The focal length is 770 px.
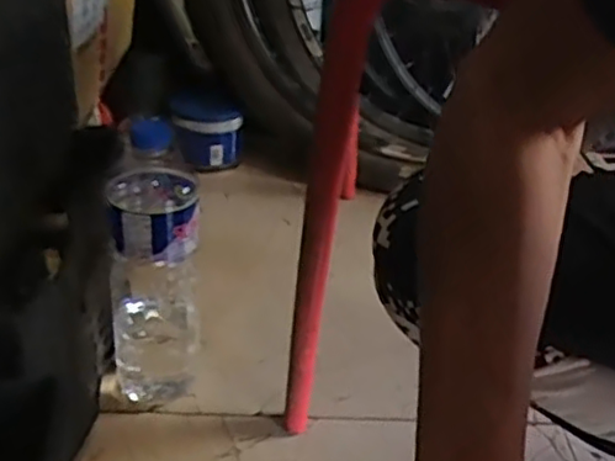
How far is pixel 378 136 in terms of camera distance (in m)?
1.07

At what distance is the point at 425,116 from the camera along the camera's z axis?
117.4cm

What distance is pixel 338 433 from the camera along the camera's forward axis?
720 millimetres

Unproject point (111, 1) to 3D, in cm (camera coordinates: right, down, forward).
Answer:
(-23.3, -27.2, 92.7)

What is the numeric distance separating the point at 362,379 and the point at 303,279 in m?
0.20

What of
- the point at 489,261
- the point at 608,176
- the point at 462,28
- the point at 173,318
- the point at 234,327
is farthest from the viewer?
the point at 462,28

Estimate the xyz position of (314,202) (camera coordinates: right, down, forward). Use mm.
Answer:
(6, -22, 609)

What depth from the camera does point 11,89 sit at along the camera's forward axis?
1.850 ft

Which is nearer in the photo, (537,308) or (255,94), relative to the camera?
(537,308)

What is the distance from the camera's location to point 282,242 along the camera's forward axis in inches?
39.46

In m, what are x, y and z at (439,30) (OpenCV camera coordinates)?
(0.189, -0.288, 1.094)

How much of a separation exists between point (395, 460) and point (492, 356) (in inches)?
13.21

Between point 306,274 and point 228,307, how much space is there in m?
0.26

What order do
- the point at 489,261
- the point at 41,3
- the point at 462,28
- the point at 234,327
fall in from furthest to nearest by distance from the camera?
1. the point at 462,28
2. the point at 234,327
3. the point at 41,3
4. the point at 489,261

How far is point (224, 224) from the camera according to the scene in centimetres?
102.2

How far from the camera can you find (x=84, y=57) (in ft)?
2.70

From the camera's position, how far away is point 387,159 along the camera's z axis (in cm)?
108.6

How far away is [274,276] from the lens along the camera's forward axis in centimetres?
93.4

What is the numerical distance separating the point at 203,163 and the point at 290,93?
6.72 inches

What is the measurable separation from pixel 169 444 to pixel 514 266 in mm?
418

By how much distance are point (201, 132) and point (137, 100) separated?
0.324ft

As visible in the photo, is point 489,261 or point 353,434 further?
point 353,434

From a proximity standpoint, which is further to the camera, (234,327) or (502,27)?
(234,327)
